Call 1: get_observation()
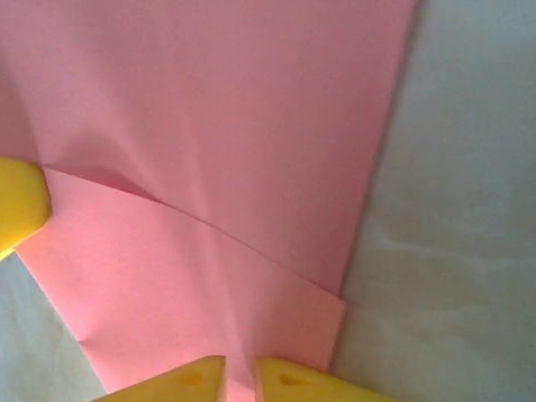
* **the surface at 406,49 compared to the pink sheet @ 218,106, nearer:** The surface at 406,49.
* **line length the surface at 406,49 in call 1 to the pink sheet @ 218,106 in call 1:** 37 millimetres.
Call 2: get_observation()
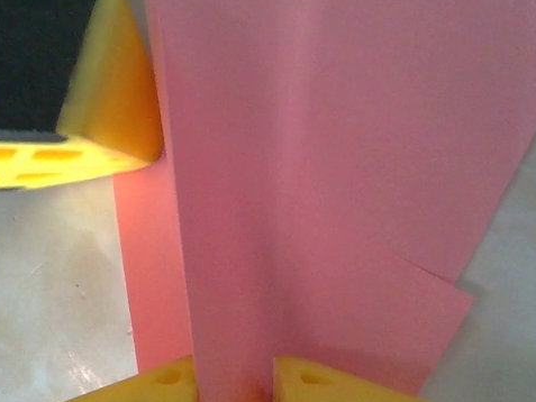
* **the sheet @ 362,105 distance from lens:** 106 millimetres.
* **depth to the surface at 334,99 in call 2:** 108 millimetres.
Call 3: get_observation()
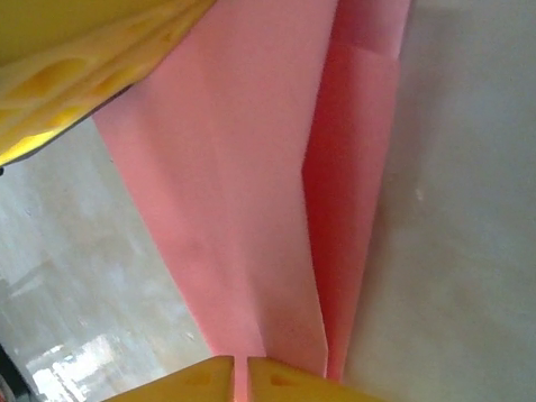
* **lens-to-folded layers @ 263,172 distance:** 75 millimetres.
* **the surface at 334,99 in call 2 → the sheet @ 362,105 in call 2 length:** 7 millimetres.
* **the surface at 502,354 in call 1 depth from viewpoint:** 68 millimetres.
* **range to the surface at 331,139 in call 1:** 78 millimetres.
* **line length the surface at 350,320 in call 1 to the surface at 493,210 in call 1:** 31 millimetres.
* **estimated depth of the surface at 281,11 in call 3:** 65 millimetres.
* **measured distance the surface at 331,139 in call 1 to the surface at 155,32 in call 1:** 46 millimetres.
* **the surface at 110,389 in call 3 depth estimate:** 179 millimetres.
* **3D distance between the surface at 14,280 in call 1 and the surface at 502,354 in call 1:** 151 millimetres.
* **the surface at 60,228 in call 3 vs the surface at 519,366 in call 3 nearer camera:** The surface at 519,366 in call 3.
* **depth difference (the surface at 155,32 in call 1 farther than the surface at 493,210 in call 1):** 27 millimetres.
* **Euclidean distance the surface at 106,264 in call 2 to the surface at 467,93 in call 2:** 96 millimetres.
